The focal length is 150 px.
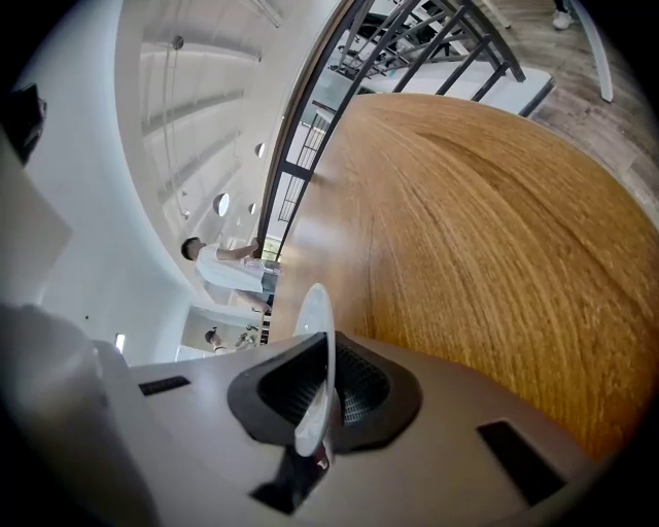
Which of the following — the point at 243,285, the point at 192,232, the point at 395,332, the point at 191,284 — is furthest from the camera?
the point at 192,232

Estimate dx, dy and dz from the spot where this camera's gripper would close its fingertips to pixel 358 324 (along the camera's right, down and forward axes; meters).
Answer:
(0.030, 0.002, 0.016)

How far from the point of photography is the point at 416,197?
0.318 feet

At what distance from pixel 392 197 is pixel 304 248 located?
0.314m

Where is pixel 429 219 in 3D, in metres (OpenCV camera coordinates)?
(0.060, -0.023, 0.084)

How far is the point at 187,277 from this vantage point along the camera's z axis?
1.971 meters

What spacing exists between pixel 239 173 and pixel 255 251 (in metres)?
4.774

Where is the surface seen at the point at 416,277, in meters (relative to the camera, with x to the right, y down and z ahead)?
(0.050, 0.011, 0.084)

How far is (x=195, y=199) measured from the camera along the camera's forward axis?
293.0 cm

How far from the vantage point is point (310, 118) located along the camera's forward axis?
398.9cm

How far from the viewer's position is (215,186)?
3627mm

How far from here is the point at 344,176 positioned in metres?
0.257

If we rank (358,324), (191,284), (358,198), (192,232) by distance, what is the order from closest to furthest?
(358,324) < (358,198) < (191,284) < (192,232)

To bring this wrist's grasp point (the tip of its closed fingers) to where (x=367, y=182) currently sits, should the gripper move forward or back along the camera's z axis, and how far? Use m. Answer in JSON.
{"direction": "forward", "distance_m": 0.065}

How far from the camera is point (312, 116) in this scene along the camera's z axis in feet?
12.930

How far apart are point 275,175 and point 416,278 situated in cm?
93.6

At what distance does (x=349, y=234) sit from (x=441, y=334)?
5.54 inches

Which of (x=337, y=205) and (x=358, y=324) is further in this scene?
(x=337, y=205)

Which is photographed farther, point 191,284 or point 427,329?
point 191,284

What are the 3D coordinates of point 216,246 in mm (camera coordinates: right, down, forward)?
(-905, -93, 1076)

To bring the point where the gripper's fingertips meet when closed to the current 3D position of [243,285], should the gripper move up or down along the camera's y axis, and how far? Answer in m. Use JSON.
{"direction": "down", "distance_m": 0.167}

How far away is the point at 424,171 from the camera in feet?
0.304

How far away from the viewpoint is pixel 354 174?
21.4cm

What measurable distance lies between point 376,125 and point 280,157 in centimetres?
71.1

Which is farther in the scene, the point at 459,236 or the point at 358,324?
the point at 358,324

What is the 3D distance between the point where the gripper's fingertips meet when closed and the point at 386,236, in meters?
0.088
